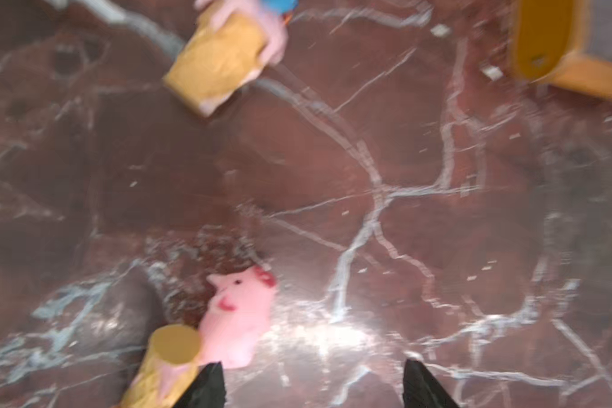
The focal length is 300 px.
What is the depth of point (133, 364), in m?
0.15
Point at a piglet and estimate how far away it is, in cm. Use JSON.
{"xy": [234, 325], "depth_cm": 13.5}
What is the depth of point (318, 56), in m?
0.17
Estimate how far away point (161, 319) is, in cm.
15.1
